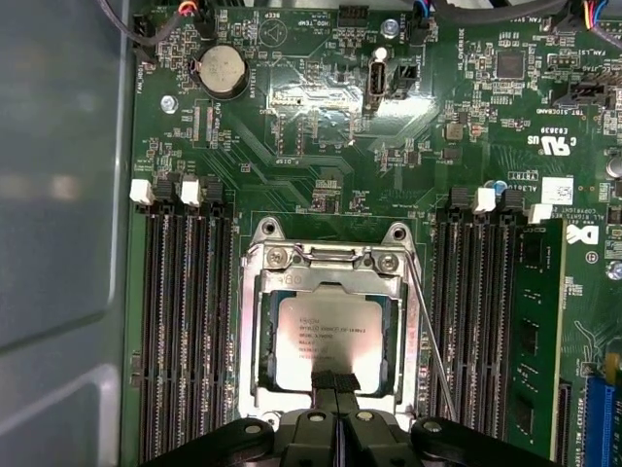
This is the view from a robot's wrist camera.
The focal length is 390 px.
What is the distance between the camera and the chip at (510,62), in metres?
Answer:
Looks like 0.162 metres.
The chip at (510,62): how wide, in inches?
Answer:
Approximately 0.4 inches.
